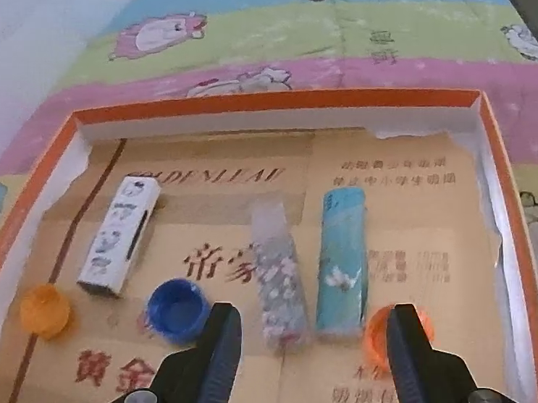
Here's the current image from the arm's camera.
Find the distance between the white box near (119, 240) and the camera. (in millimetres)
231
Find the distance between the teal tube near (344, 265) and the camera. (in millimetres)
210
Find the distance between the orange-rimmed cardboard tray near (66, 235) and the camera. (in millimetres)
253
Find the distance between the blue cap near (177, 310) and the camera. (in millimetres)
210
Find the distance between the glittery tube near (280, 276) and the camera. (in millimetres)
200
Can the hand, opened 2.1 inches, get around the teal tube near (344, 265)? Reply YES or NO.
YES.
